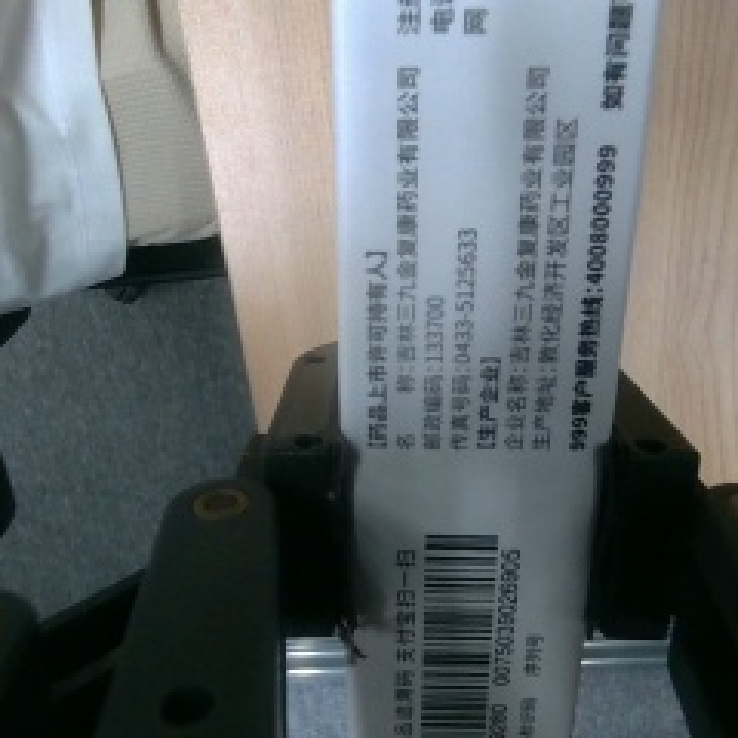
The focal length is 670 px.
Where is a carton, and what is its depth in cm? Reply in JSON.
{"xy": [487, 278], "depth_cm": 7.0}
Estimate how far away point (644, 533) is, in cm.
7.7
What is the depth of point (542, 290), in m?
0.070
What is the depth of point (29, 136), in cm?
28.1
